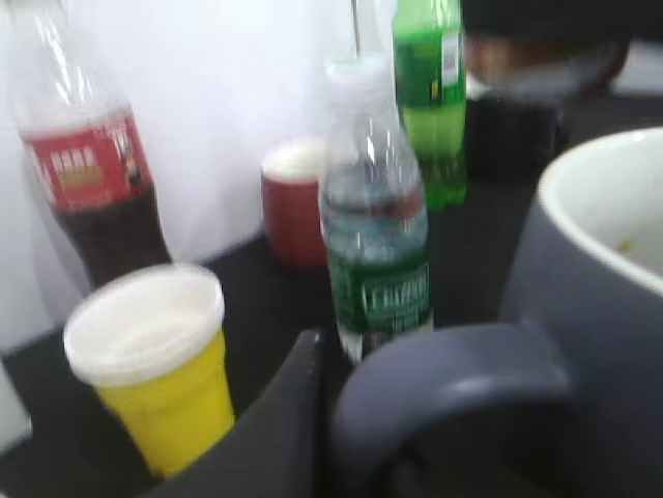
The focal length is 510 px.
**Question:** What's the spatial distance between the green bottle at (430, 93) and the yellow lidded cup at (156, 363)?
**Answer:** 0.307 m.

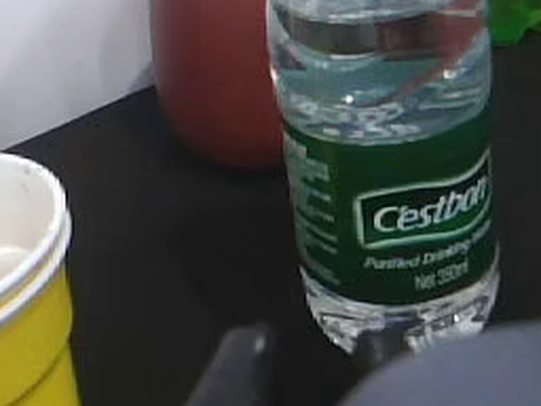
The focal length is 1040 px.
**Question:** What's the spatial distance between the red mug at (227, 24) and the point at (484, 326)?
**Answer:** 0.135 m.

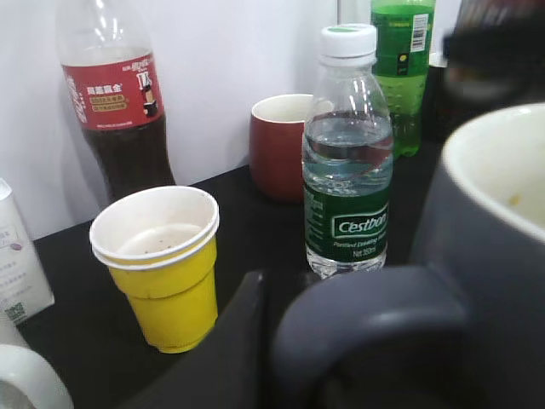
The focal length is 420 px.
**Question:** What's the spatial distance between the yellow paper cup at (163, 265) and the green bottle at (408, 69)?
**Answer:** 0.313 m.

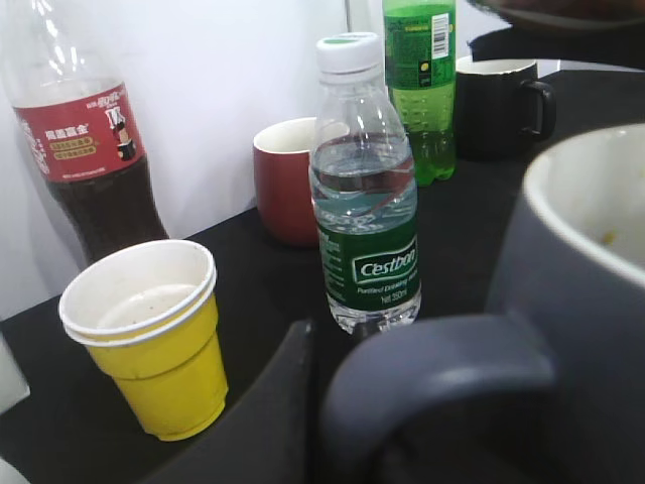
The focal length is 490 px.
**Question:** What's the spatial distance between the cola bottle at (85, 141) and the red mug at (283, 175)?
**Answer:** 0.135 m.

